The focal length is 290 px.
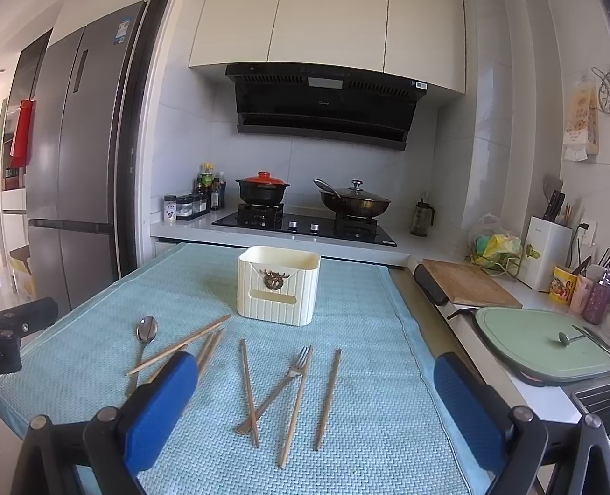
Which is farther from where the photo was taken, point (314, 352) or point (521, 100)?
point (521, 100)

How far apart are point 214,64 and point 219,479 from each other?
1.429 metres

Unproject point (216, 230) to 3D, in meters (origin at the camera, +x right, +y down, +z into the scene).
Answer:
(-0.336, -0.068, 1.060)

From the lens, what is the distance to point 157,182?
108.1cm

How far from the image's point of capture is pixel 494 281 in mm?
737

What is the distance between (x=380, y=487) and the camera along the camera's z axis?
0.229 meters

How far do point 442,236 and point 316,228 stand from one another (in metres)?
0.596

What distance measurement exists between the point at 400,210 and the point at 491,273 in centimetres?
74.5

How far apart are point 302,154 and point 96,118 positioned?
3.558ft

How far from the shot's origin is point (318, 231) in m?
1.188

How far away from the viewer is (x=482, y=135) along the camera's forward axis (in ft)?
3.097

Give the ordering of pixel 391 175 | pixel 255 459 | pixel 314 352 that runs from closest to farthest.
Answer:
pixel 255 459
pixel 314 352
pixel 391 175

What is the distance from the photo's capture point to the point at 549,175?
783 mm

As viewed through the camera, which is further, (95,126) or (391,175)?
(391,175)

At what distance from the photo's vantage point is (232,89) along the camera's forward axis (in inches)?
57.14

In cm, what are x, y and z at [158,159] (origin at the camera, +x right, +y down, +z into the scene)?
(-61.2, -37.8, 105.1)

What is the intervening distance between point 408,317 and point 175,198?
99.2 cm

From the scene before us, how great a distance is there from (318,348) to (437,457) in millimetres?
293

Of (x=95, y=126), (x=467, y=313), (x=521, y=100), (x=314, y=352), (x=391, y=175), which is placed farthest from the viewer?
(x=391, y=175)

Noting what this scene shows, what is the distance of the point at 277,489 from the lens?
0.729 ft

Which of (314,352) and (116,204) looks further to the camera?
(116,204)

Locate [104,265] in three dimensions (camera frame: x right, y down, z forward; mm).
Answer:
(-906, 64, 1067)

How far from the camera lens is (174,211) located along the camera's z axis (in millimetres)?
1119
